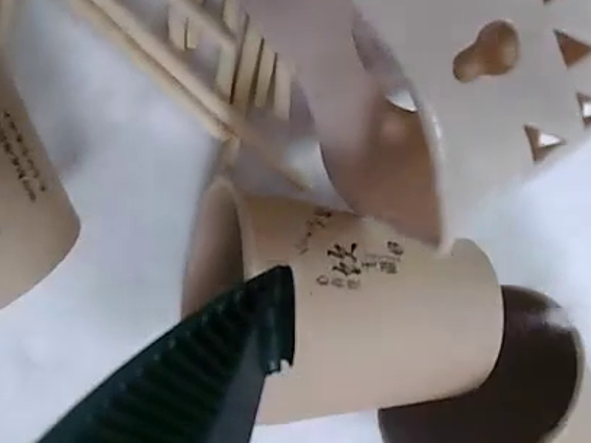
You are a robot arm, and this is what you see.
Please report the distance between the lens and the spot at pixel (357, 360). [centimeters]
Roughly 17.5 centimeters.
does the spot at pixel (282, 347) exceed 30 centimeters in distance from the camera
Nope
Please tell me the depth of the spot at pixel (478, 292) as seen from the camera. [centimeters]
Roughly 19.3 centimeters.
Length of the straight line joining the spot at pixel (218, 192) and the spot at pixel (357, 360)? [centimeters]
About 6.7 centimeters apart.
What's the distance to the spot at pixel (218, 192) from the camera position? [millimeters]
203 millimeters from the camera.
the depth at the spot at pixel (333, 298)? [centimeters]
The depth is 16.9 centimeters.
